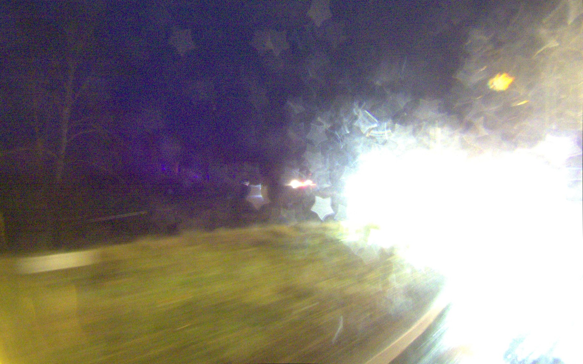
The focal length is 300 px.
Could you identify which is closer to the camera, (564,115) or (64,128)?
(564,115)

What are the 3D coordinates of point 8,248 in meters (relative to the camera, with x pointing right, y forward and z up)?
(-16.24, 17.53, -3.95)

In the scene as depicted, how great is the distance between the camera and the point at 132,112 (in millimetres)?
26294

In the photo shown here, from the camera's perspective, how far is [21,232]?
1853cm

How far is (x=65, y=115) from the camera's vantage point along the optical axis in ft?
67.5

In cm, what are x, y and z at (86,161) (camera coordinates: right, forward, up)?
(-1467, 2193, 120)

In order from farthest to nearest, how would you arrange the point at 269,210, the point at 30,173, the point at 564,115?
the point at 269,210 > the point at 30,173 > the point at 564,115

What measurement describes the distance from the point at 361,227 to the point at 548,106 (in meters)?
13.0

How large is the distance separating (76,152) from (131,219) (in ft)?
57.9

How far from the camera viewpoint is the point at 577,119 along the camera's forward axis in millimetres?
14698

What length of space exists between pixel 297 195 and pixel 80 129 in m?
23.1

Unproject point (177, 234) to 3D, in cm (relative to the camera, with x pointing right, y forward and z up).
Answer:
(-1198, 3283, -582)

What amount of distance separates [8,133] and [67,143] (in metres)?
4.13

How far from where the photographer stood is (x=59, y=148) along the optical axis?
19875 mm

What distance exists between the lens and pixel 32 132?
21.2 metres

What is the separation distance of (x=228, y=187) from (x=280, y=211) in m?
44.9

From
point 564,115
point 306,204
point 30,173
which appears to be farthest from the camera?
point 306,204

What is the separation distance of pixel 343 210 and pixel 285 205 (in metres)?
10.6

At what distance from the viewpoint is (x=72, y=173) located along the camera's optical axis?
18.2 metres

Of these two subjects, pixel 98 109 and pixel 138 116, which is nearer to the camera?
pixel 98 109

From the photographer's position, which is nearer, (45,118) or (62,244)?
(62,244)

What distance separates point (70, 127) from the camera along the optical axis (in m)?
20.6

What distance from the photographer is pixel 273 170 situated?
193 feet
